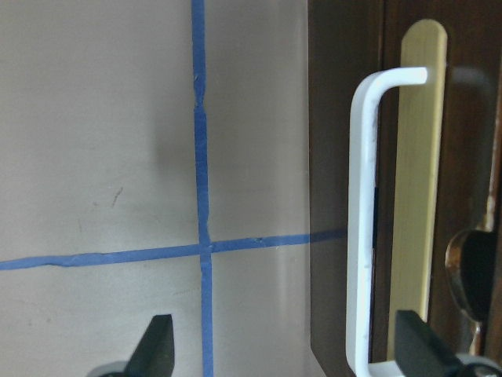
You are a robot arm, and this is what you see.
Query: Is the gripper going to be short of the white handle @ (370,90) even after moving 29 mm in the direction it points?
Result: No.
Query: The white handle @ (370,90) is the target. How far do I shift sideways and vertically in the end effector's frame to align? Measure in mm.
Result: Move the gripper 39 mm right and 101 mm up.
